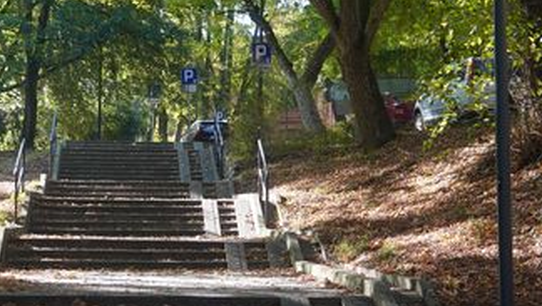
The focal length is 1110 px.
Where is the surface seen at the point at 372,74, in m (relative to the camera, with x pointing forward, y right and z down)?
(24.42, 2.22, -1.73)

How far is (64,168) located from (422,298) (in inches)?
662

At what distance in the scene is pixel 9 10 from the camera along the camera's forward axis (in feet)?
131

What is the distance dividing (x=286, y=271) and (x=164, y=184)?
8662 millimetres

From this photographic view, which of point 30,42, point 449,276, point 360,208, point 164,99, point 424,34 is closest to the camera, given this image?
point 449,276

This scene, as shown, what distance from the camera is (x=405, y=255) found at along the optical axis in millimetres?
15304

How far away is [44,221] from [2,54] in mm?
19161

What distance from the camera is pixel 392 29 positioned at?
1049 inches

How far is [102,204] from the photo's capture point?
22862mm

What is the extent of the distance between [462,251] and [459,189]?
368 centimetres

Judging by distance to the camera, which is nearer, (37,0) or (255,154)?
(255,154)

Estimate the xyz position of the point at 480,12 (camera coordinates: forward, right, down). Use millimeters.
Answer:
(15575, 2927, -1962)

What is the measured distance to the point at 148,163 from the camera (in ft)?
94.7

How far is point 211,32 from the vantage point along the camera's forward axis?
52469 mm

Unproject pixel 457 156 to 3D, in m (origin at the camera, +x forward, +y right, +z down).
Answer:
(20.60, 3.43, 0.06)

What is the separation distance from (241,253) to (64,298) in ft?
20.4

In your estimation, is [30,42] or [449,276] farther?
[30,42]

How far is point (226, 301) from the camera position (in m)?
13.0

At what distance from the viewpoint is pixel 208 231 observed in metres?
21.4

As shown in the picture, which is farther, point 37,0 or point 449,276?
point 37,0

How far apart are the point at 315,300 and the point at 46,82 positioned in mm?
30555

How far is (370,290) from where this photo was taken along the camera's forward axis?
13204 mm

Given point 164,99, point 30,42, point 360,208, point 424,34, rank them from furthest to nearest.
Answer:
1. point 164,99
2. point 30,42
3. point 424,34
4. point 360,208
